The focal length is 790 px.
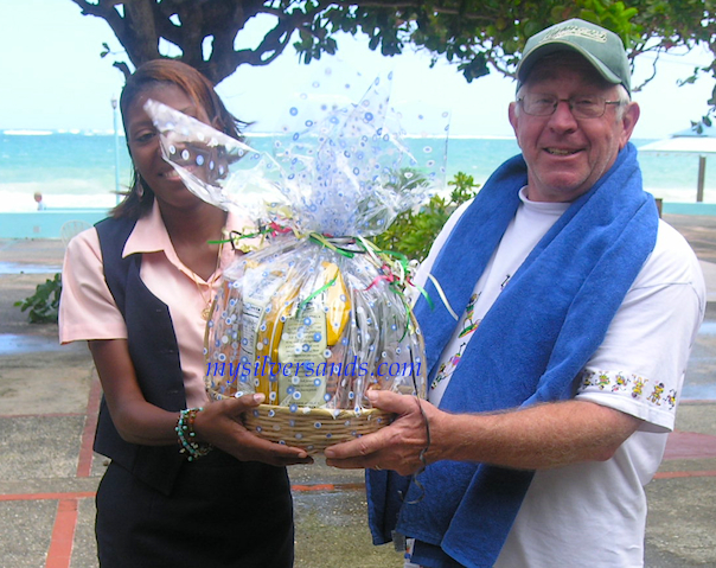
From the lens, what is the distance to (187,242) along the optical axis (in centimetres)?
202

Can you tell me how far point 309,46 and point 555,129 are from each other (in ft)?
14.8

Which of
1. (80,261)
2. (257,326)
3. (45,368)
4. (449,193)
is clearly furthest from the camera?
(45,368)

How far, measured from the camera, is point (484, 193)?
2195 millimetres

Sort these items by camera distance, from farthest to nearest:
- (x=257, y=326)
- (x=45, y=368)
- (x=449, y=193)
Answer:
(x=45, y=368), (x=449, y=193), (x=257, y=326)

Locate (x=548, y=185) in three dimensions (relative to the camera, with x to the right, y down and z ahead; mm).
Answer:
(456, -236, 1902)

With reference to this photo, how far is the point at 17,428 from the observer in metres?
5.16

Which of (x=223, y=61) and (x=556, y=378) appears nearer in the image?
(x=556, y=378)

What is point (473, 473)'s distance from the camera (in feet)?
6.00

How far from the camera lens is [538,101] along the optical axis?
189 cm

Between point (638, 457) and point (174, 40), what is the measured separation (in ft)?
15.9

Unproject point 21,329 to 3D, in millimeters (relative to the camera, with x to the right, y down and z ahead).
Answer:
(-3349, 449, 7910)

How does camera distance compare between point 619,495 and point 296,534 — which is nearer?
point 619,495

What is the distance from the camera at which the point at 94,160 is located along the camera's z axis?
53.8 metres

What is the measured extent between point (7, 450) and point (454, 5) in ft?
12.9

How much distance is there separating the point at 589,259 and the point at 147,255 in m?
1.04

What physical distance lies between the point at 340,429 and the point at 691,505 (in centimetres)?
346

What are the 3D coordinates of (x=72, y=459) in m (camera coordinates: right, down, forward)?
(-1.68, 1.04, 4.69)

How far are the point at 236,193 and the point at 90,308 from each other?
445 millimetres

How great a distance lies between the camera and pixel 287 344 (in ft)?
5.13

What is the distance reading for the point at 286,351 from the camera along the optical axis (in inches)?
61.3

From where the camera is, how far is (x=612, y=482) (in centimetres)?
177

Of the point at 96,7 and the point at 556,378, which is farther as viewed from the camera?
the point at 96,7
